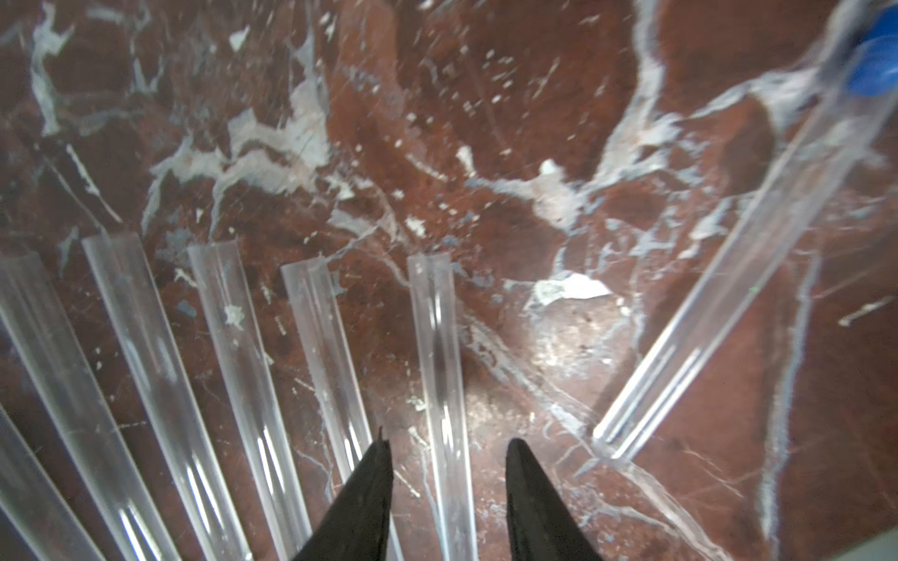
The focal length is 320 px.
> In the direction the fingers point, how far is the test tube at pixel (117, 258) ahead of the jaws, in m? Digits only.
0.054
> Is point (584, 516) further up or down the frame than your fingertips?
down
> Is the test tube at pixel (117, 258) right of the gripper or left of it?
left
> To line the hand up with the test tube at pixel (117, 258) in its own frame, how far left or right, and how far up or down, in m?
0.132 left; 0.038 up
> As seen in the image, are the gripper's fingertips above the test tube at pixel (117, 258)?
no
